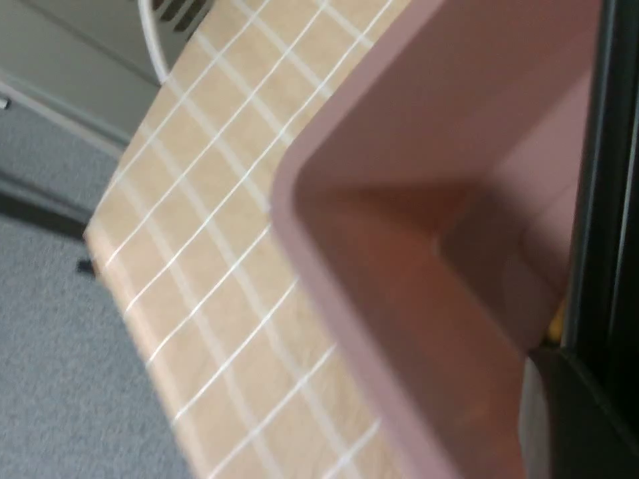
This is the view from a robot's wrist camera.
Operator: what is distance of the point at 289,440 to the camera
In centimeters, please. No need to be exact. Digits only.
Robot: 31
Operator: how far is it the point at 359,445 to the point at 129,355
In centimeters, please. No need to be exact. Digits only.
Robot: 138
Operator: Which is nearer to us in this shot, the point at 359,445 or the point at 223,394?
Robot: point at 359,445
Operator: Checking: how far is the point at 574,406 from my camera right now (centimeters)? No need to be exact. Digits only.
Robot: 9
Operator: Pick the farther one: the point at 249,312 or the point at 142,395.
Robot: point at 142,395
